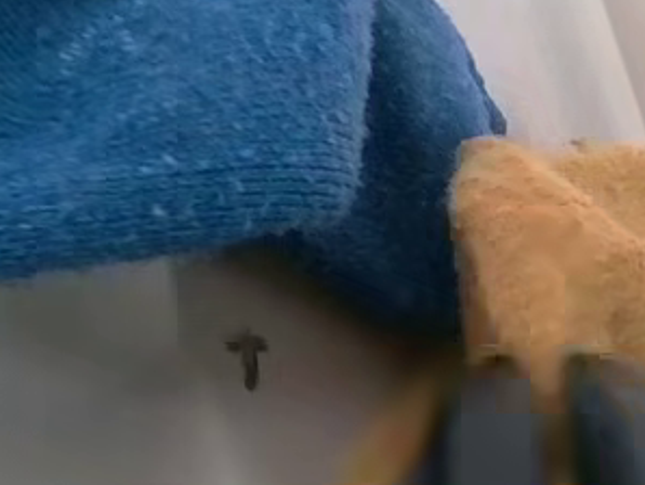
The camera's distance to pixel (399,154) comes out to 14.6 centimetres.
A straight line from pixel (68,323) to pixel (260,204) would be 2.9 centimetres long.
Pixel (260,204) lies at roughly 8.7 centimetres from the camera.
From the lens, pixel (230,63) is about 9.3 centimetres away.
From the viewpoint of this photo, pixel (529,228) is 11.2 centimetres away.
Seen from the camera, pixel (68,323) lies at a depth of 10.1 centimetres.
As far as I can tell, pixel (527,98) is 24.7 centimetres from the camera.
